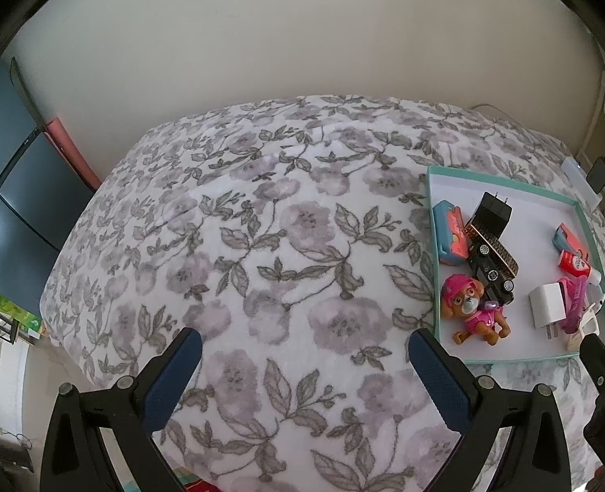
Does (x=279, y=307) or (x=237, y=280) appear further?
(x=237, y=280)

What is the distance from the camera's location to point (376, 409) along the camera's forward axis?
17.2cm

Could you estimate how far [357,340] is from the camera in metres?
0.210

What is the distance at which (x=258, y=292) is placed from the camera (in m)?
0.258

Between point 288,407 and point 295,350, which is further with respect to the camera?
point 295,350

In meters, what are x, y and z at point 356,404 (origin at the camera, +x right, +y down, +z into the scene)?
(0.047, 0.137, 0.178)

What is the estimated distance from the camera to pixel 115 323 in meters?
0.273

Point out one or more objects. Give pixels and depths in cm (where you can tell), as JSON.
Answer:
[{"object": "teal-rimmed white tray", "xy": [434, 265], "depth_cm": 21.6}, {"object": "black toy car", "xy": [490, 271], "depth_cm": 18.2}, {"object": "floral blanket", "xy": [264, 245], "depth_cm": 29.1}, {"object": "white charger", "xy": [546, 311]}]

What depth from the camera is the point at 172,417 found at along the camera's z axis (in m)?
0.191

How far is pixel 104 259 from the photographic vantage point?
1.175ft

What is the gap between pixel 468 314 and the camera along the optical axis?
172 millimetres

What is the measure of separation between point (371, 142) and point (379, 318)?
0.274 metres

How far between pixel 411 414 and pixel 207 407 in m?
0.197

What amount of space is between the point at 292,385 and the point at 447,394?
0.164 meters

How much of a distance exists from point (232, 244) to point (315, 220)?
108mm

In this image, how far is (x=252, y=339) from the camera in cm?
23.0

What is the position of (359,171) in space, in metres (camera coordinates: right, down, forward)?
(0.080, -0.105, 0.327)

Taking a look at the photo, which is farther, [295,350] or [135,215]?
[135,215]
